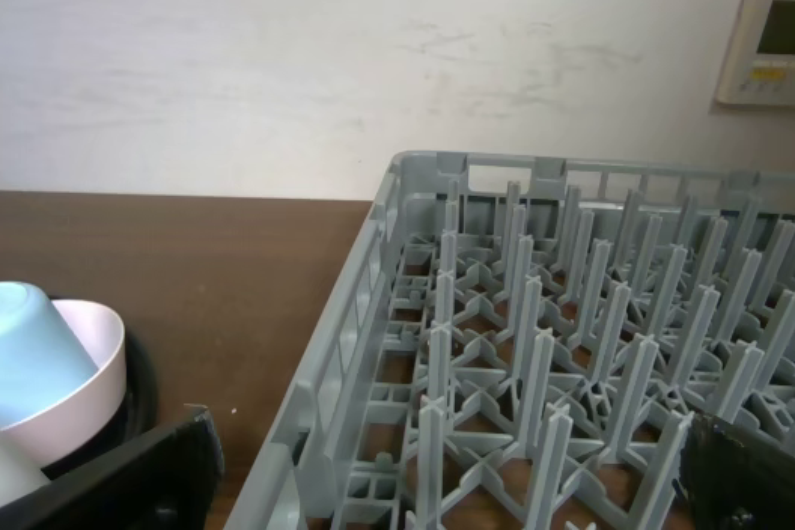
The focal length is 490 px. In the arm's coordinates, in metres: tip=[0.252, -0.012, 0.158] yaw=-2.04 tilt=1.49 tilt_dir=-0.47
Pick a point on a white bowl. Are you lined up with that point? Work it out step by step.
White bowl: pixel (57, 429)
Spot straight below the gripper: below the image
Gap right in the image ≈ -0.215 m
Gap up in the image ≈ 0.123 m
Image right, in the arm's axes = (cos(yaw), sin(yaw)) = (cos(-2.04), sin(-2.04)) = (-0.452, -0.892)
Image up, in the arm's axes = (-sin(yaw), cos(yaw)) = (0.892, -0.452)
Move = gap right × image right + gap up × image up = -0.215 × (-0.452, -0.892) + 0.123 × (0.892, -0.452) = (0.207, 0.136) m
New position = tip + move = (0.252, -0.012) + (0.207, 0.136) = (0.459, 0.124) m
Length of the move = √(0.207² + 0.136²) = 0.248 m
Lined up (within 0.02 m)? 0.248 ≥ 0.02, so no
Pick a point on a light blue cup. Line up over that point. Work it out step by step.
Light blue cup: pixel (35, 365)
Spot straight below the gripper: below the image
Gap right in the image ≈ -0.224 m
Gap up in the image ≈ 0.136 m
Image right, in the arm's axes = (cos(yaw), sin(yaw)) = (cos(-2.04), sin(-2.04)) = (-0.452, -0.892)
Image up, in the arm's axes = (-sin(yaw), cos(yaw)) = (0.892, -0.452)
Move = gap right × image right + gap up × image up = -0.224 × (-0.452, -0.892) + 0.136 × (0.892, -0.452) = (0.223, 0.138) m
New position = tip + move = (0.252, -0.012) + (0.223, 0.138) = (0.475, 0.126) m
Length of the move = √(0.223² + 0.138²) = 0.262 m
Lined up before the move (within 0.02 m)? 0.262 ≥ 0.02, so no
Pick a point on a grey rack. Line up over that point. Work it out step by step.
Grey rack: pixel (577, 350)
Spot straight below the gripper: below the image
Gap right in the image ≈ 0.101 m
Gap up in the image ≈ 0.224 m
Image right, in the arm's axes = (cos(yaw), sin(yaw)) = (cos(-2.04), sin(-2.04)) = (-0.452, -0.892)
Image up, in the arm's axes = (-sin(yaw), cos(yaw)) = (0.892, -0.452)
Move = gap right × image right + gap up × image up = 0.101 × (-0.452, -0.892) + 0.224 × (0.892, -0.452) = (0.154, -0.191) m
New position = tip + move = (0.252, -0.012) + (0.154, -0.191) = (0.406, -0.203) m
Length of the move = √(0.154² + (-0.191)²) = 0.245 m
Lined up before the move (within 0.02 m)? 0.245 ≥ 0.02, so no
